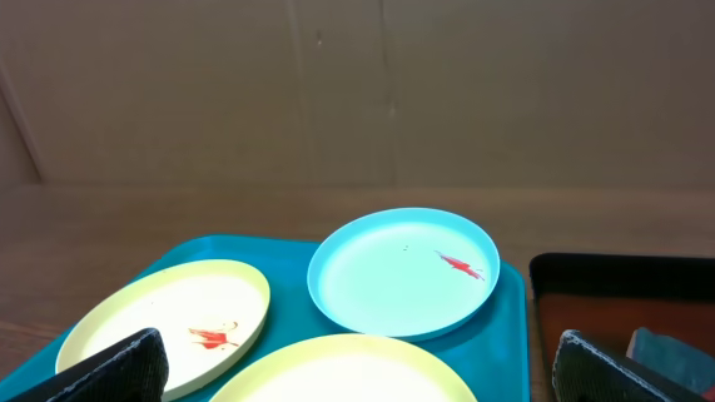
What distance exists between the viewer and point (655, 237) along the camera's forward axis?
43.9 centimetres

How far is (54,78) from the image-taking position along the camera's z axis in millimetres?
791

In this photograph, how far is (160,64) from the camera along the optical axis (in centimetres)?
70.0

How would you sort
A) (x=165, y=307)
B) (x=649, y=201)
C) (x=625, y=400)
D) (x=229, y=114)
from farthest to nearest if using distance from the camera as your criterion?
(x=229, y=114) → (x=649, y=201) → (x=165, y=307) → (x=625, y=400)

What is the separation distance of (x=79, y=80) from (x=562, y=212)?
0.870m

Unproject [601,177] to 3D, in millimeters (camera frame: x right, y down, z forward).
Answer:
(337, -33, 556)

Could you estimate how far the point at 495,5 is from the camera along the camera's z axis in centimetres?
51.4

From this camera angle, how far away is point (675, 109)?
500mm

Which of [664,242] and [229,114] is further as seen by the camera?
[229,114]

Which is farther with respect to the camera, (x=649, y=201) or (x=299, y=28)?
(x=299, y=28)

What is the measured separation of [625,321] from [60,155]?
103.8cm

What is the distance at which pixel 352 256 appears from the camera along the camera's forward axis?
17.62 inches

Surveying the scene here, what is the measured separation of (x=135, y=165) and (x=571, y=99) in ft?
2.567

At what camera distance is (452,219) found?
0.449 meters

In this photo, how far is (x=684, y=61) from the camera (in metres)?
0.479

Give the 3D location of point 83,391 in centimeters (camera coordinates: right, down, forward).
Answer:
(-4.7, 3.2, 6.8)

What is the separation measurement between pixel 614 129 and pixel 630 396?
1.818ft

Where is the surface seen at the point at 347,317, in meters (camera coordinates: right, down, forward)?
(-0.009, 0.106, 0.370)

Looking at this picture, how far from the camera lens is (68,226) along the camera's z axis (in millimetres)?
673

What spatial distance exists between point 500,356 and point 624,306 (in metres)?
0.123

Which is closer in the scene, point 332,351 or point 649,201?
point 332,351

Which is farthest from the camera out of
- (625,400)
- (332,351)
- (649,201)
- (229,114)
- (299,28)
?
(229,114)

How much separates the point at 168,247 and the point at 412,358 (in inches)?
15.87
